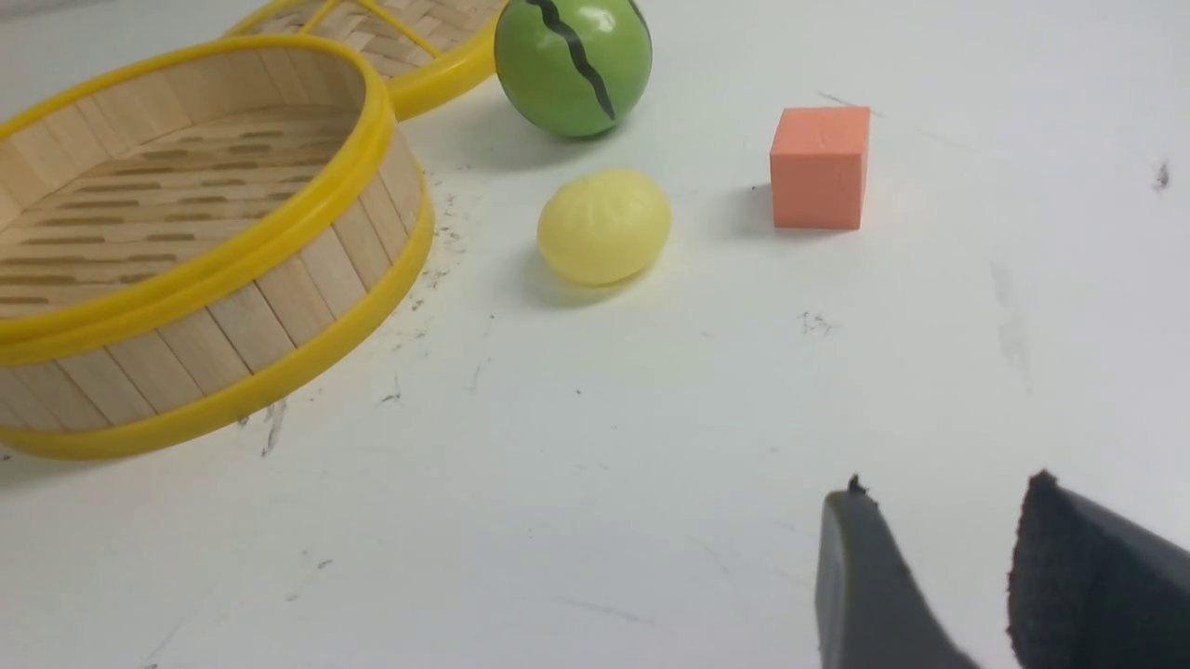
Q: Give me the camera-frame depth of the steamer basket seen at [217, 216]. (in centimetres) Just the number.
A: 38.1
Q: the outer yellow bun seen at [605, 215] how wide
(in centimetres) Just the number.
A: 5.2
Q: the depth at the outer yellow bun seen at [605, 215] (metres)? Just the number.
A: 0.310
